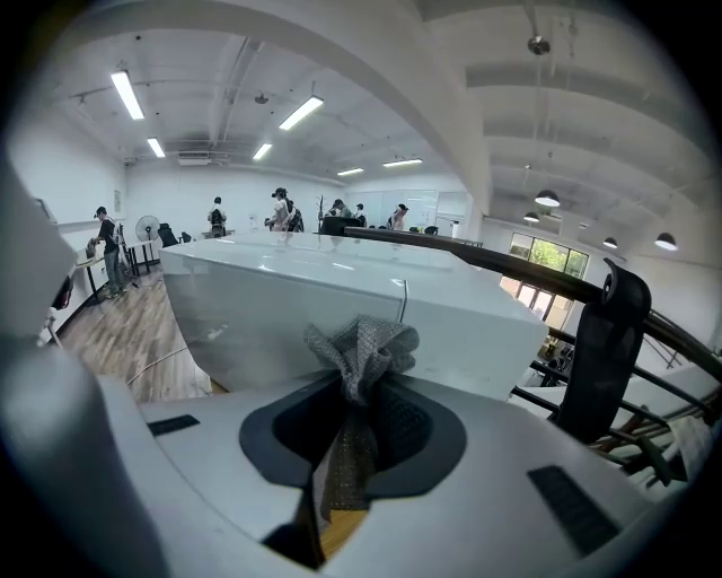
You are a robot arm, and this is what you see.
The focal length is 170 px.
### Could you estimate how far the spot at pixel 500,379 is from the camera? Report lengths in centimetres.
9.5 cm

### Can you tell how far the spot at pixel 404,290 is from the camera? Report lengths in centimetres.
10.9 cm

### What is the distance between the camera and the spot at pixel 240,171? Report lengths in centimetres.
386.7 cm

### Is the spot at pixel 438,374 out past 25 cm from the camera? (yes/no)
no

